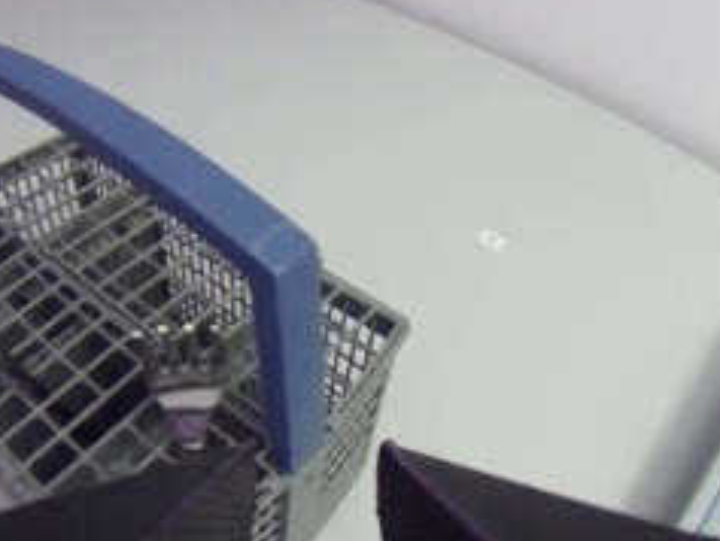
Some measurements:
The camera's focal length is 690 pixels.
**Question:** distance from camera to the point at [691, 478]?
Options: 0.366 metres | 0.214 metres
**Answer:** 0.366 metres

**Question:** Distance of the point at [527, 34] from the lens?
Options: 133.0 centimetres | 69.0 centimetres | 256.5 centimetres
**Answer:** 69.0 centimetres

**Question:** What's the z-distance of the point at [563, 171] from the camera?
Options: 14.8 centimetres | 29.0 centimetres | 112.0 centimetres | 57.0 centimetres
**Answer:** 57.0 centimetres

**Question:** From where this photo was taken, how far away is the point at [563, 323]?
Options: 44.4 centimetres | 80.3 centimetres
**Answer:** 44.4 centimetres

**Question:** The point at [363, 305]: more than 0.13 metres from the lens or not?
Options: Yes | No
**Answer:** Yes

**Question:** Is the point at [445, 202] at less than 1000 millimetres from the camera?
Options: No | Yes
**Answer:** Yes

